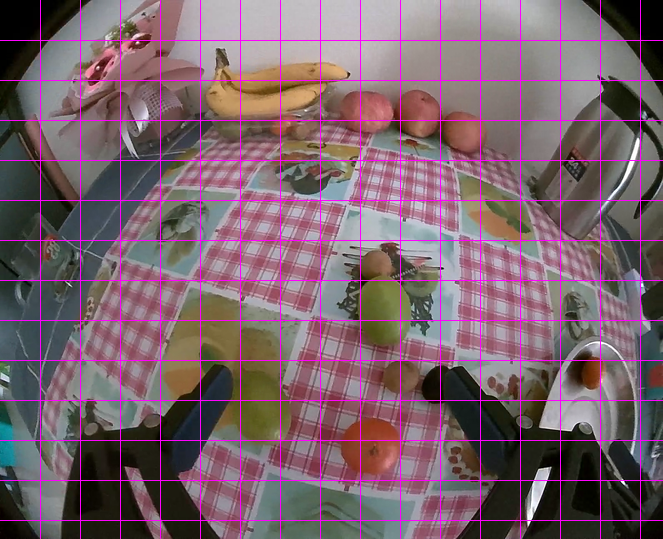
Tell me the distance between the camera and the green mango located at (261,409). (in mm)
142 mm
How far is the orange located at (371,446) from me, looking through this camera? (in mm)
133 mm
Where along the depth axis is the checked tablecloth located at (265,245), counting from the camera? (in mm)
235 mm
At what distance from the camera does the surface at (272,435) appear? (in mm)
138 mm
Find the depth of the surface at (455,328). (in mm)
200 mm
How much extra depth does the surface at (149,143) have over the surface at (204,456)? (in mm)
194 mm
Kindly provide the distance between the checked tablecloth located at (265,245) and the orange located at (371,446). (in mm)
193 mm
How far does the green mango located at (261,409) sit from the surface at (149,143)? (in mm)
533 mm
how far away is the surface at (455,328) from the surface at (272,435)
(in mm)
166 mm
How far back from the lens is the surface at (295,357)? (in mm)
189 mm
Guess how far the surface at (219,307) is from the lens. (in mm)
206 mm
